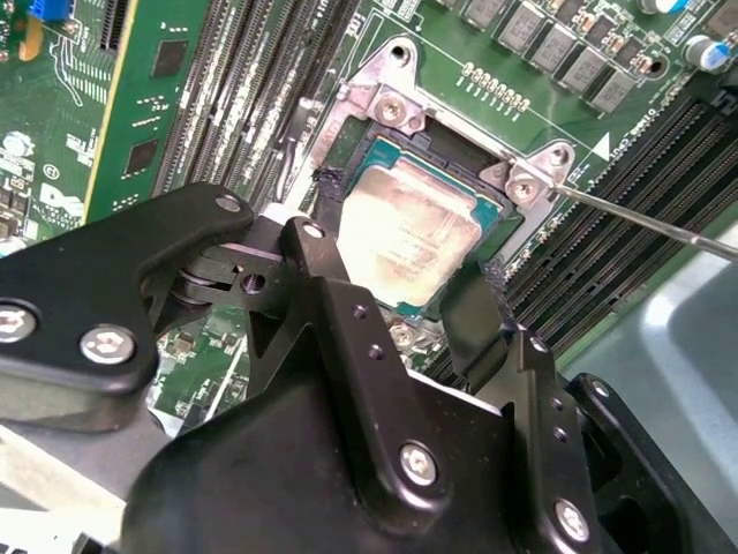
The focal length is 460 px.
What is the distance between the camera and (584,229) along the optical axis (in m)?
0.146

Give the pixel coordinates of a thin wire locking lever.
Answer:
[652, 221]

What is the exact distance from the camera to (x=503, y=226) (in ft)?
0.498

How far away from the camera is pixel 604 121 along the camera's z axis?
13.1cm

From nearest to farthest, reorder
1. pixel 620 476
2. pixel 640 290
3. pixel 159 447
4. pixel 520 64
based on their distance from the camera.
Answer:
pixel 159 447 < pixel 620 476 < pixel 520 64 < pixel 640 290

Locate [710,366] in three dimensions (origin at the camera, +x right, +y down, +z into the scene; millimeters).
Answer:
(104, 28, 137)

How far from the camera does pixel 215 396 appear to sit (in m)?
0.209

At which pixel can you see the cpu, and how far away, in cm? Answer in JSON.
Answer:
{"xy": [409, 231], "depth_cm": 14.4}

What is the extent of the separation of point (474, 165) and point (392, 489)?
0.106m

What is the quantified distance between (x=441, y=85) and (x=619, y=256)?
0.083 m

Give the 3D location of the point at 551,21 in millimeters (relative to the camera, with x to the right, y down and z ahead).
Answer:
(47, -65, 116)

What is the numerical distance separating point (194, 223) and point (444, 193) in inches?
2.93

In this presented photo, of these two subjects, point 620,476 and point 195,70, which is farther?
point 195,70

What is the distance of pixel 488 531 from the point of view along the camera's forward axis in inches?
2.66

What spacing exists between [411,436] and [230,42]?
4.38 inches

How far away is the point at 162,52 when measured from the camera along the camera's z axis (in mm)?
109

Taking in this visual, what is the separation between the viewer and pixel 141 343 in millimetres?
63

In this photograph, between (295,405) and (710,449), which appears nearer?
(295,405)

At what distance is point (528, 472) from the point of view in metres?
0.076
